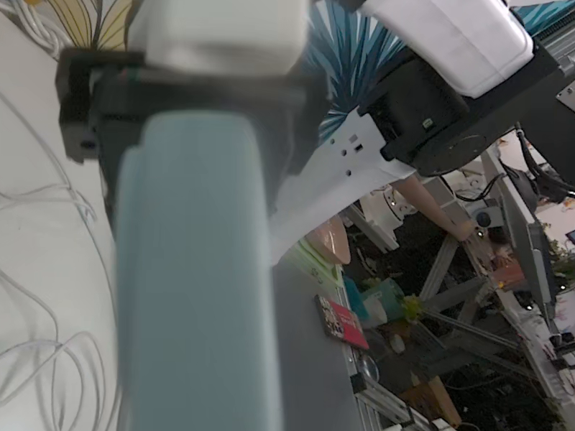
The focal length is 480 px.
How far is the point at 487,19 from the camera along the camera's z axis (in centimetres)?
33.6

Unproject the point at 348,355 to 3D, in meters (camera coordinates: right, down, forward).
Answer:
(0.101, 0.240, 1.003)

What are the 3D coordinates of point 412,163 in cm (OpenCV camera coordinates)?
(10.0, -4.5, 44.0)

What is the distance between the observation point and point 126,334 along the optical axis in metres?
0.066

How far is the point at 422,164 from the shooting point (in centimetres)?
43.8

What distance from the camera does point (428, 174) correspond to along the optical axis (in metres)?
0.452

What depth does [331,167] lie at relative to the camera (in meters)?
0.470

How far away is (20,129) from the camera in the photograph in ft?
1.697

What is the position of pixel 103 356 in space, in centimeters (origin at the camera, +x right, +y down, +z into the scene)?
(-19.3, 13.6, 49.2)

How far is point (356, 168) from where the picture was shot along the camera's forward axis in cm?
45.9

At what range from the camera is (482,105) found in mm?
404

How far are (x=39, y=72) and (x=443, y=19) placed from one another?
1.690 feet

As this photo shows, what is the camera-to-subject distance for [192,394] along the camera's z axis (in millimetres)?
63
